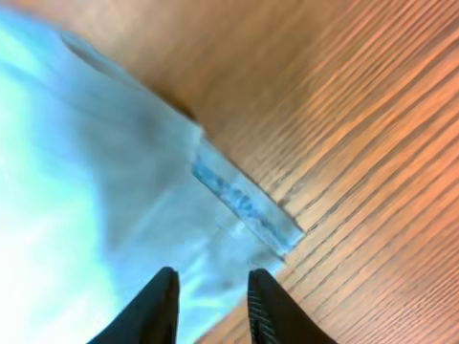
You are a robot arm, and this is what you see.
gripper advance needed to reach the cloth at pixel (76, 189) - 0.047 m
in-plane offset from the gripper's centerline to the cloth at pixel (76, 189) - left by 0.060 m, then up by 0.008 m
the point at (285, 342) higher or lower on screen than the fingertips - lower
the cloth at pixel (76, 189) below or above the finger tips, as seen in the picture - above
